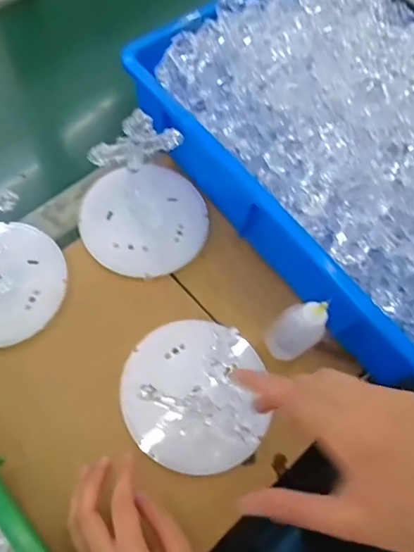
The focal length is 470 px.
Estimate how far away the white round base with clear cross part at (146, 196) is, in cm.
43.9
